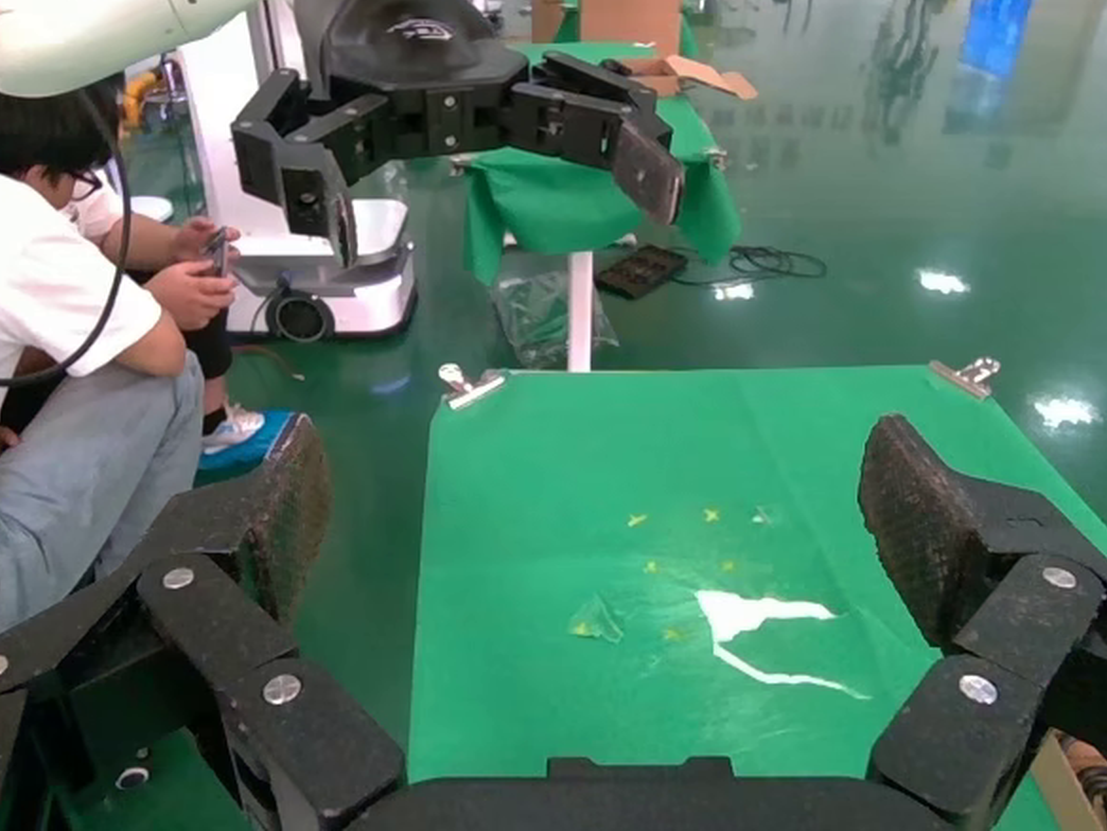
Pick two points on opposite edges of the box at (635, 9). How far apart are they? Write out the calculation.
Actual span ≈ 29.5 cm
Opposite edges: (582, 8), (680, 11)
Span in pixels = sqrt((680 - 582)^2 + (11 - 8)^2) = 98 px
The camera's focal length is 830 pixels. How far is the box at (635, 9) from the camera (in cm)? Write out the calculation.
Distance = focal length * actual span / span in pixels = 830 * 29.5 / 98 = 249.8 cm
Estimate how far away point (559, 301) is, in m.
2.33
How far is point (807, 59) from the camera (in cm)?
435.8
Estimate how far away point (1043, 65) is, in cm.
426.7
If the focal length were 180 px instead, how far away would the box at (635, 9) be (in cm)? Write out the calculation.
Distance = focal length * actual span / span in pixels = 180 * 29.5 / 98 = 54.2 cm
